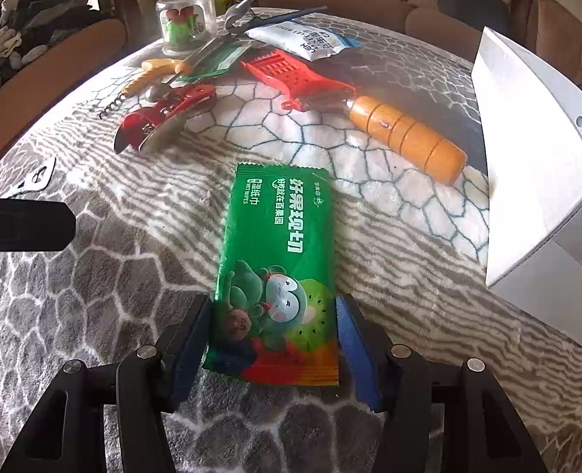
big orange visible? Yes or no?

no

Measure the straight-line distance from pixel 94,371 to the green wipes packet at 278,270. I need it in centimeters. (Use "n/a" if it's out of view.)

8.9 centimeters

